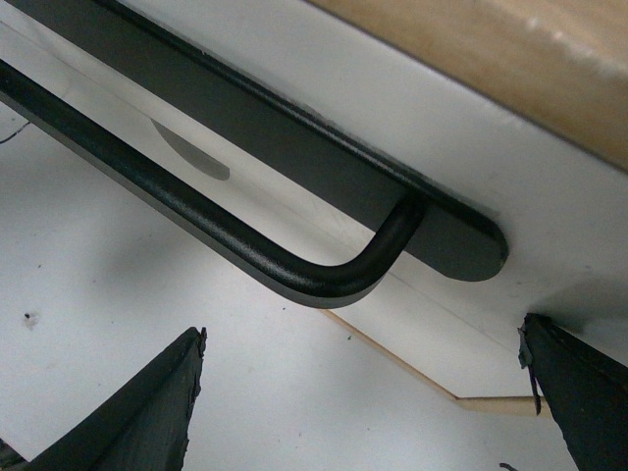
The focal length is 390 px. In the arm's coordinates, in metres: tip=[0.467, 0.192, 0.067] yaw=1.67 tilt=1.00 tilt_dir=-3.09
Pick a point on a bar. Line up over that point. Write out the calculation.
Bar: at (383, 246)
Spot straight below the gripper: (345, 327)
Error right in the image ≈ 0.004 m
Error up in the image ≈ 0.010 m
Image right, in the arm's axes = (cos(yaw), sin(yaw)) = (cos(1.67), sin(1.67)) = (-0.099, 0.995)
Image up, in the arm's axes = (-sin(yaw), cos(yaw)) = (-0.995, -0.099)
Move = error right * image right + error up * image up = 0.004 * (-0.099, 0.995) + 0.010 * (-0.995, -0.099) = (-0.010, 0.003) m
New position = tip + move = (0.467, 0.192) + (-0.010, 0.003) = (0.457, 0.195) m
Length of the move = sqrt((-0.010)^2 + 0.003^2) = 0.010 m
Lined up already (within 0.02 m)? 0.010 < 0.02, so yes
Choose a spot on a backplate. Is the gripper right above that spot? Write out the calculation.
Backplate: at (471, 246)
Spot straight below the gripper: (345, 327)
Error right in the image ≈ 0.023 m
Error up in the image ≈ 0.011 m
Image right, in the arm's axes = (cos(yaw), sin(yaw)) = (cos(1.67), sin(1.67)) = (-0.099, 0.995)
Image up, in the arm's axes = (-sin(yaw), cos(yaw)) = (-0.995, -0.099)
Move = error right * image right + error up * image up = 0.023 * (-0.099, 0.995) + 0.011 * (-0.995, -0.099) = (-0.013, 0.022) m
New position = tip + move = (0.467, 0.192) + (-0.013, 0.022) = (0.454, 0.214) m
Length of the move = sqrt((-0.013)^2 + 0.022^2) = 0.026 m
Lined up (within 0.02 m)? 0.026 >= 0.02, so no
